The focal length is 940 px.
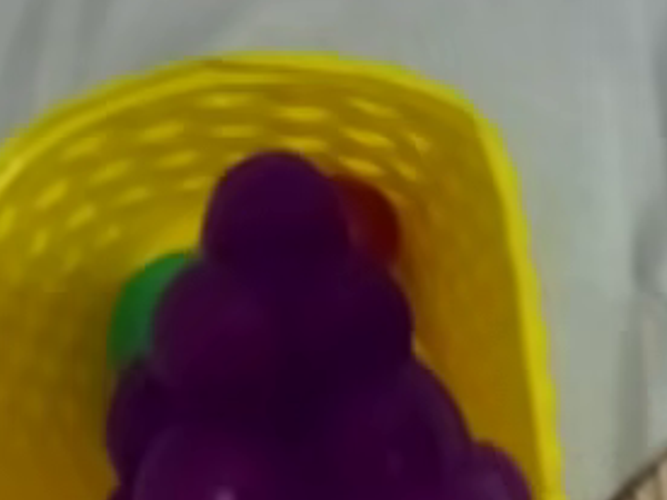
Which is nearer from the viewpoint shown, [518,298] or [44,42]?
[518,298]

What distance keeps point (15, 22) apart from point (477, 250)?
279 mm

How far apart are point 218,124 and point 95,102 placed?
51 millimetres

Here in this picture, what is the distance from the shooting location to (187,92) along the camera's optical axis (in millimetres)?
339

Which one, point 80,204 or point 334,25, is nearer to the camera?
point 80,204

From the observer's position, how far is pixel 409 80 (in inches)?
13.00

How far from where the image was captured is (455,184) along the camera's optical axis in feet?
1.12

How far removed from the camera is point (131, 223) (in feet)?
1.27

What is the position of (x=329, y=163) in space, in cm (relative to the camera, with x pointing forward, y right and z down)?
(38.3, -0.1, -3.6)

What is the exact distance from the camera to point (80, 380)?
354 millimetres

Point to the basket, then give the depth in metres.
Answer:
[32, 240], 0.342 metres

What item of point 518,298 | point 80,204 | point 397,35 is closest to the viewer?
point 518,298

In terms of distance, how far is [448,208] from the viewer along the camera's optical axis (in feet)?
1.16

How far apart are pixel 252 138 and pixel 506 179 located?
112 millimetres

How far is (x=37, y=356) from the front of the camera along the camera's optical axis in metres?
0.33

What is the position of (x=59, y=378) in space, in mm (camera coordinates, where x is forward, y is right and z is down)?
(341, -103, 48)

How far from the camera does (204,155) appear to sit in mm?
377

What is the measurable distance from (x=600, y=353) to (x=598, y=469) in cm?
5.1
